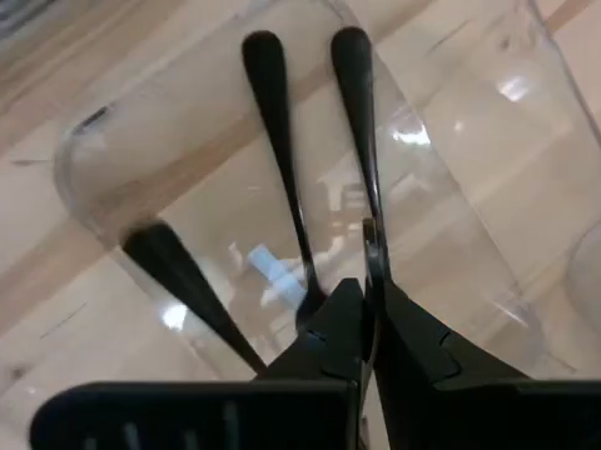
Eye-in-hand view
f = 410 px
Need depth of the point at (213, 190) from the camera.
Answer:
Roughly 177 millimetres.
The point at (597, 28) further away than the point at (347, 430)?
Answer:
yes
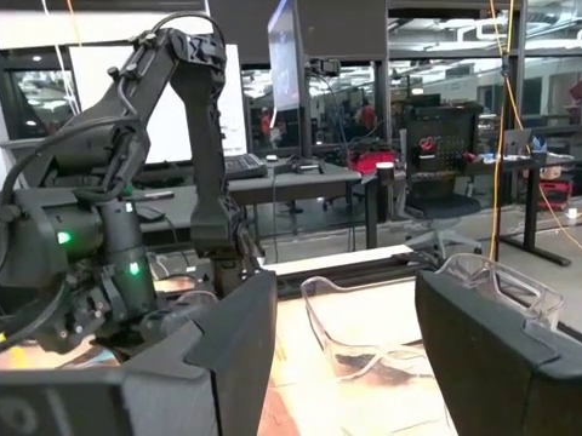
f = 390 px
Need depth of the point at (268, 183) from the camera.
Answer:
Roughly 1072 millimetres.
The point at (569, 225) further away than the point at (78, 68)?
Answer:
yes
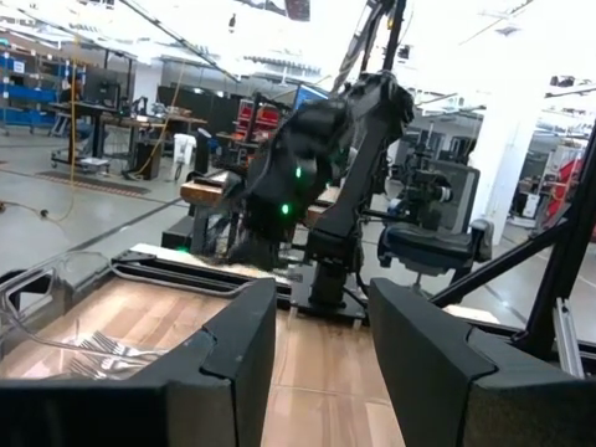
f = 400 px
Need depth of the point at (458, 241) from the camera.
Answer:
Roughly 2803 millimetres.
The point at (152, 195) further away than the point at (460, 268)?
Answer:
yes
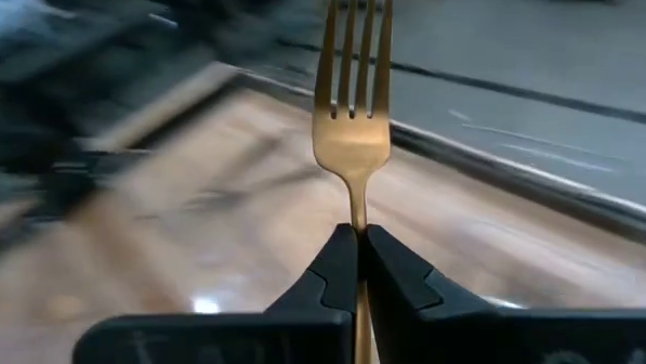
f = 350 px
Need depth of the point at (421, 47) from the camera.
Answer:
Roughly 2345 millimetres.
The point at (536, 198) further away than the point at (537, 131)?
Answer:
no
